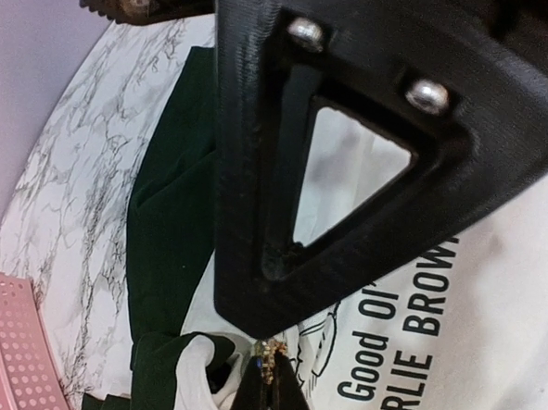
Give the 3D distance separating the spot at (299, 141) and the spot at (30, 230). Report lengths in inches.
About 19.5 in apart.
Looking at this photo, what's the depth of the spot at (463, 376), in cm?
Estimated at 19.4 cm.
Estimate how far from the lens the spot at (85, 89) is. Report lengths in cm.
43.6 cm from the camera.
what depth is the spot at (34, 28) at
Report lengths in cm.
Roughly 36.0 cm.
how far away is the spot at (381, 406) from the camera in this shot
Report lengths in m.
It's about 0.206 m away.
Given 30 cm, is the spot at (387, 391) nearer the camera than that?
yep
